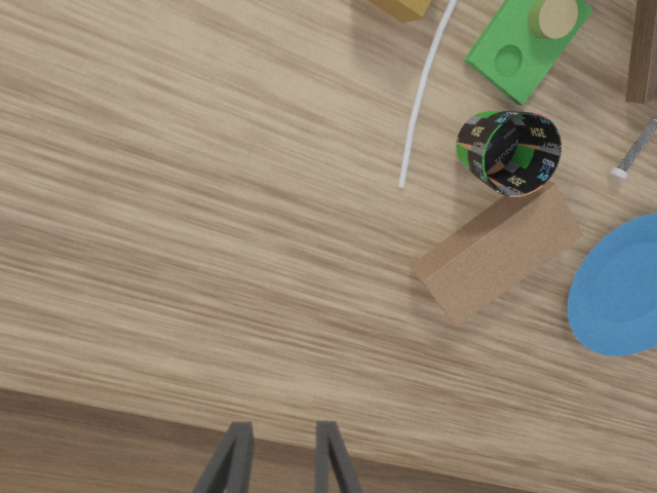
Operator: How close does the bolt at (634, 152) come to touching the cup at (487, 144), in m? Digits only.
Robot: 0.11
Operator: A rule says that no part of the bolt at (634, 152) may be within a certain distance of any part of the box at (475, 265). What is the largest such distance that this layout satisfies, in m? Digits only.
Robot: 0.06
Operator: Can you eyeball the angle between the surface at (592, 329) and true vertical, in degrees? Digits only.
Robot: 75
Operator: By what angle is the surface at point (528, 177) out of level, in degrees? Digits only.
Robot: 86
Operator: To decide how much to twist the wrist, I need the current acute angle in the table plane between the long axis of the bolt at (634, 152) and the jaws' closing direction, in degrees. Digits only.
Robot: 60
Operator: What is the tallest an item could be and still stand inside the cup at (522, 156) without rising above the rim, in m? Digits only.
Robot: 0.06
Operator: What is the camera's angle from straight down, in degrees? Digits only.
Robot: 23
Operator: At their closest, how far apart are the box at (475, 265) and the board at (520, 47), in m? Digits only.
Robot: 0.07
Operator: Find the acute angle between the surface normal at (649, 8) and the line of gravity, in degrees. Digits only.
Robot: 90
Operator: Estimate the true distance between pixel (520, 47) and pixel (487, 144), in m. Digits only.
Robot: 0.10
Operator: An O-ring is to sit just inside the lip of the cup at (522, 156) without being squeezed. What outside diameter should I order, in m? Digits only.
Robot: 0.07
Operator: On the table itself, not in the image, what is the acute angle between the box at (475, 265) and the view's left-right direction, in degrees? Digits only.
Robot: 37
